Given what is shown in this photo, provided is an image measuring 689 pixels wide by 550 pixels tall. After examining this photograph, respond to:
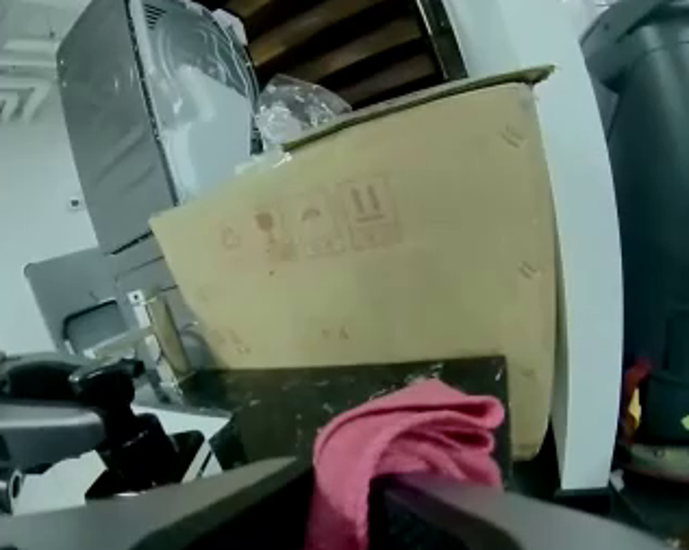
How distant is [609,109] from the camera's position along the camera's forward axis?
1.770 ft

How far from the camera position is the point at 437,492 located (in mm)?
73

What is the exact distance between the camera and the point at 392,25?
1614 millimetres

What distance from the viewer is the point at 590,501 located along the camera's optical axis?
0.517 meters

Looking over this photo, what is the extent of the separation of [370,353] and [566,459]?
1.673 feet

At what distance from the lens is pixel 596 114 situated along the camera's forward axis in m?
0.382

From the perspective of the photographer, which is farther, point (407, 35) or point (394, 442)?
point (407, 35)

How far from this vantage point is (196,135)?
0.836 m

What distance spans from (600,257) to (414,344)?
33.4cm

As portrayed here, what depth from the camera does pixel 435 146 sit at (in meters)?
0.275

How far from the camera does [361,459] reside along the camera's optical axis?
8.9 centimetres

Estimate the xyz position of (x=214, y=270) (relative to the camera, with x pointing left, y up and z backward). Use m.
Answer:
(0.180, 0.007, -0.436)

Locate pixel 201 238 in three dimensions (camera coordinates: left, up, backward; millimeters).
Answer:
(193, 52, -421)

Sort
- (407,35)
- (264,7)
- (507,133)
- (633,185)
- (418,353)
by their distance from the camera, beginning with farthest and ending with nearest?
(407,35) > (264,7) > (633,185) > (418,353) > (507,133)

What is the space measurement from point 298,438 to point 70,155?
2947mm

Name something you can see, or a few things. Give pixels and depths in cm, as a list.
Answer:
- crumpled pink cloth (351, 501): 8.3 cm

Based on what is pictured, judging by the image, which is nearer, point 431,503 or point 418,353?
point 431,503

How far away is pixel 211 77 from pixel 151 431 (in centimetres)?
110.8
